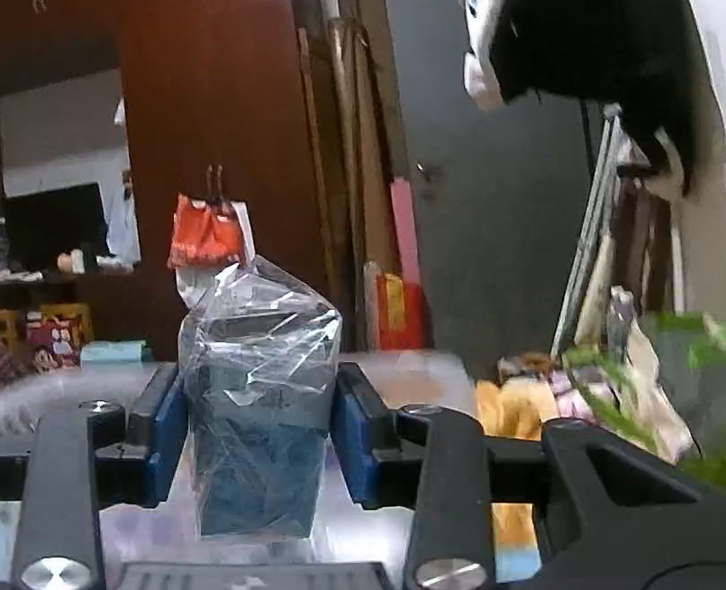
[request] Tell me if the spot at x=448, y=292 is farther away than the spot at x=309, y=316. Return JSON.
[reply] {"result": true}
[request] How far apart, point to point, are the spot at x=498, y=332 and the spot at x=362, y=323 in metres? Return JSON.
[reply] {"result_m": 0.6}
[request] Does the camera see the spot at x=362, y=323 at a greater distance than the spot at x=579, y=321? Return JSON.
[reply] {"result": true}
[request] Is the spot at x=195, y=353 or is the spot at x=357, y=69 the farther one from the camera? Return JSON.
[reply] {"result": "spot at x=357, y=69"}
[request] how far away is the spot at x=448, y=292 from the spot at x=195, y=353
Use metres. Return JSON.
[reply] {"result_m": 2.7}
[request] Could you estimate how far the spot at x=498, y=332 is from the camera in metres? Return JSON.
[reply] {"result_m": 2.7}
